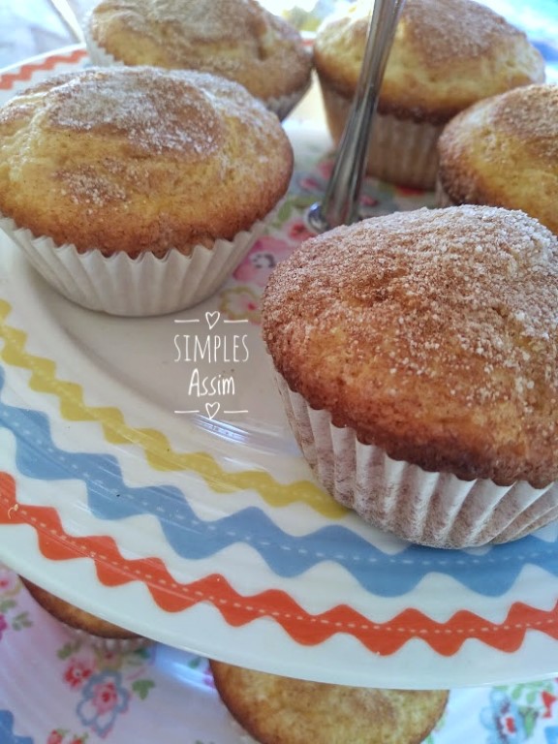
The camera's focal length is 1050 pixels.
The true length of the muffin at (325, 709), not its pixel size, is 0.06 m.
